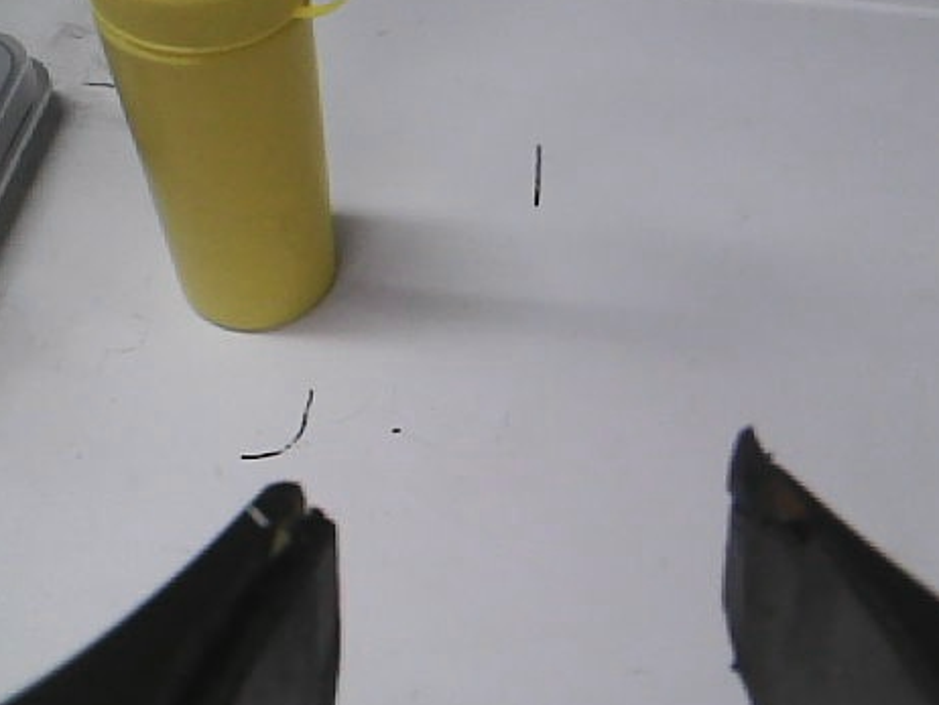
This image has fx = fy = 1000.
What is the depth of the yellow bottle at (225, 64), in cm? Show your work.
Physical size ≈ 5.9 cm
Opposite edges: (120, 91), (313, 43)
Size in pixels = √((313 - 120)² + (91 - 43)²) = 199 px
Depth = focal length · physical size / size in pixels = 1000 · 5.9 / 199 = 29.6 cm
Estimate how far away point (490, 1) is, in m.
0.534
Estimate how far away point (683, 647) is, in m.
0.338
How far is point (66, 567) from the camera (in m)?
0.336
